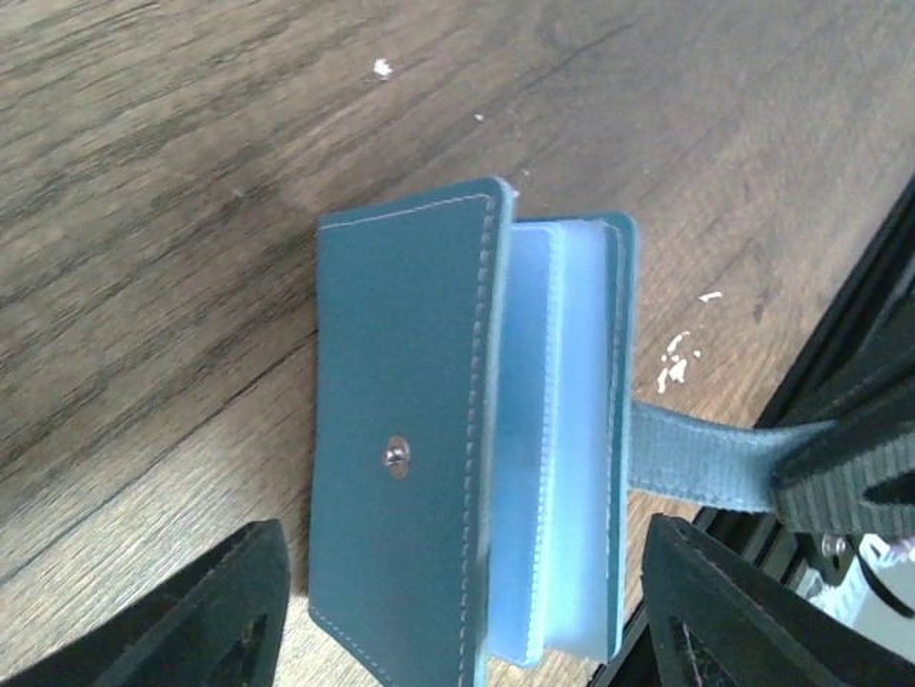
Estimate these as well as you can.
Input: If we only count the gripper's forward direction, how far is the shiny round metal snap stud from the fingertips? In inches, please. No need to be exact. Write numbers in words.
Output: one inch
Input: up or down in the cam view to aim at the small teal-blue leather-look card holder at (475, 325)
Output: up
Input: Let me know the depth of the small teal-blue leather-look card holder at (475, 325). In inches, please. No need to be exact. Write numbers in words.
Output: four inches
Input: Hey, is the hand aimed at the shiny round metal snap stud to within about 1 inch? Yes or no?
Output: yes
